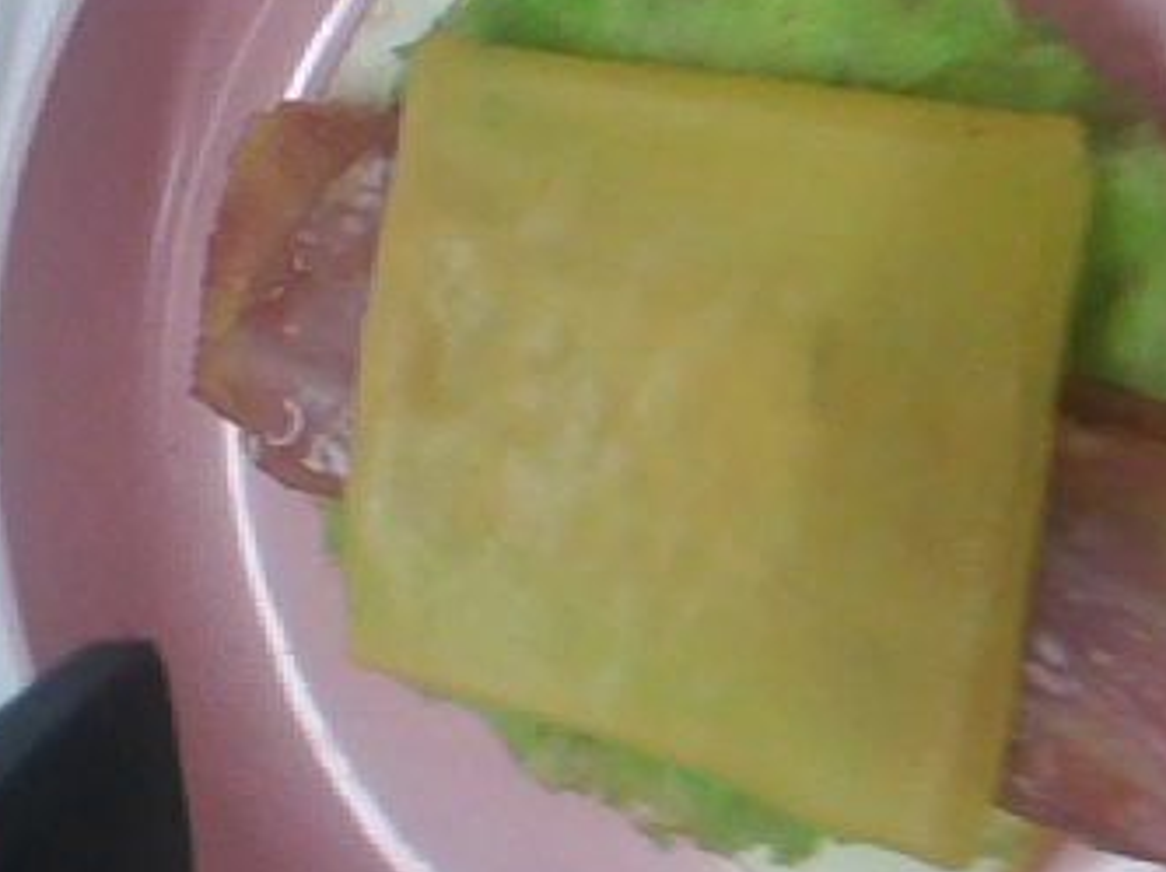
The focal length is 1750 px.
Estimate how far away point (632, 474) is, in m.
0.204
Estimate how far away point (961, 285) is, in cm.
18.8
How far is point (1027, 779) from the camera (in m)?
0.186
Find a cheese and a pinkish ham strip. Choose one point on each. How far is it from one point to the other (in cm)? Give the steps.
Cheese: at (712, 355), depth ≈ 20.0 cm
Pinkish ham strip: at (1164, 646), depth ≈ 17.7 cm
Difference across the image ≈ 5.4 cm
Depth difference = 20.0 - 17.7 = 2.3 cm
Straight-line distance = sqrt(difference across the image^2 + depth difference^2) = sqrt(5.4^2 + 2.3^2) = 5.9 cm
